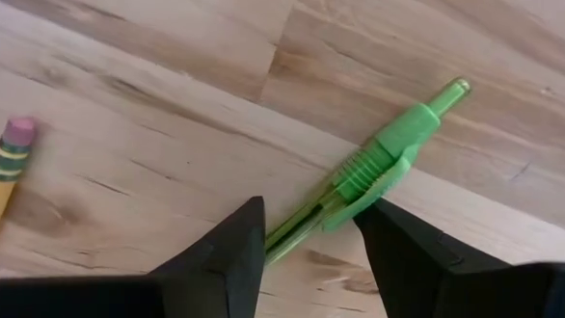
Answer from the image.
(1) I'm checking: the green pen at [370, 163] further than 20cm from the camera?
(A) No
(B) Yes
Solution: A
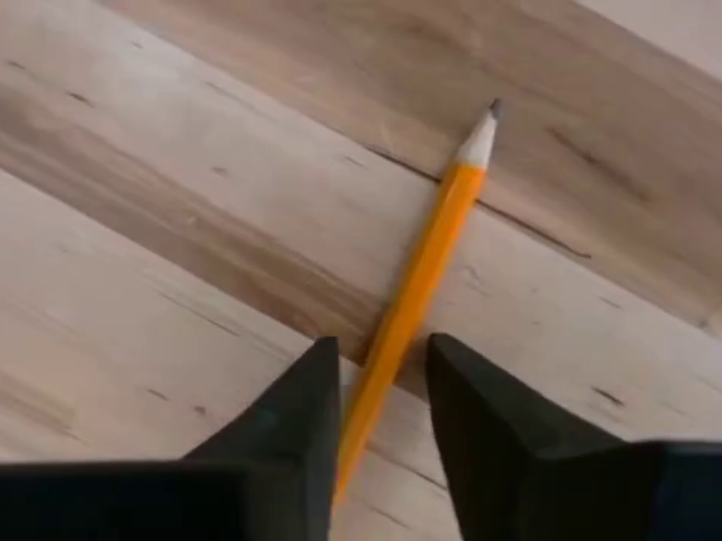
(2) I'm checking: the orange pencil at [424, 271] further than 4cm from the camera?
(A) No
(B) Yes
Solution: B
